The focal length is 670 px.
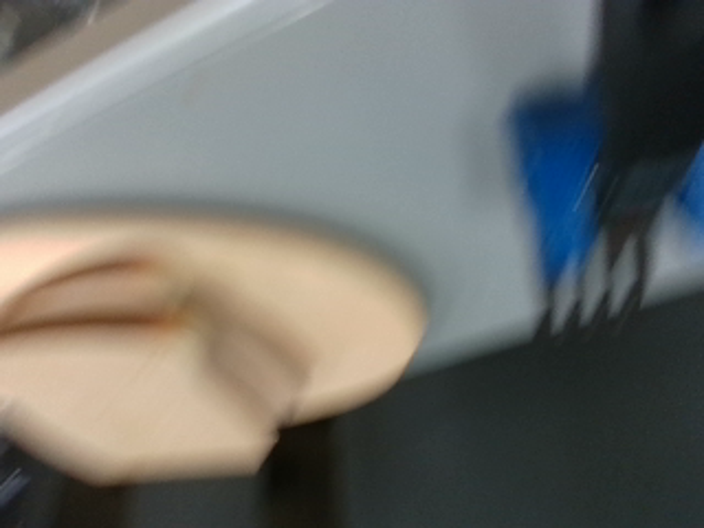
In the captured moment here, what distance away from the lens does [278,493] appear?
27.5 cm

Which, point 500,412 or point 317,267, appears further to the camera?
point 500,412

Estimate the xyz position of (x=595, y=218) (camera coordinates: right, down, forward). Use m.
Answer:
(0.061, -0.011, 0.178)

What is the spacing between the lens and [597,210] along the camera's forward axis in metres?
0.176

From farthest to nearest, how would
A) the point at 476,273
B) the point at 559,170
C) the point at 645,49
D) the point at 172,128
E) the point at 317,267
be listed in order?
the point at 476,273, the point at 317,267, the point at 172,128, the point at 559,170, the point at 645,49

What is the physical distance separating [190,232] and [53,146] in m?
0.048

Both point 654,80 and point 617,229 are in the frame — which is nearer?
point 654,80

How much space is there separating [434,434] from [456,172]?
0.272 metres

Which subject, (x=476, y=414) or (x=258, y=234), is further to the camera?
(x=476, y=414)

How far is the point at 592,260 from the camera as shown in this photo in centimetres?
25.6

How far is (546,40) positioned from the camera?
0.605 ft

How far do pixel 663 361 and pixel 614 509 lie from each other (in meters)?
0.095

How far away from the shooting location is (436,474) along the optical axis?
1.414 feet

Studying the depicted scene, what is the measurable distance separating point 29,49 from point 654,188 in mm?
270

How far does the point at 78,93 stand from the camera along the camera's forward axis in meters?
0.195

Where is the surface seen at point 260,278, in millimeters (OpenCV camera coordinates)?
(-35, 6, 231)

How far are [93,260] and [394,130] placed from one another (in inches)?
4.15

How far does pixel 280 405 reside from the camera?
264 mm

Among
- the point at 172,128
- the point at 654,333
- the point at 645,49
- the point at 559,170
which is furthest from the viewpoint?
the point at 654,333

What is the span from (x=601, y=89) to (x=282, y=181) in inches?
4.44

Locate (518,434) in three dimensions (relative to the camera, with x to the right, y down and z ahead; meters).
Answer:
(0.096, 0.107, 0.418)

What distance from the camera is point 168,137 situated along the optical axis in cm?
20.6

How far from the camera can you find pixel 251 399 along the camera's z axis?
0.239 meters
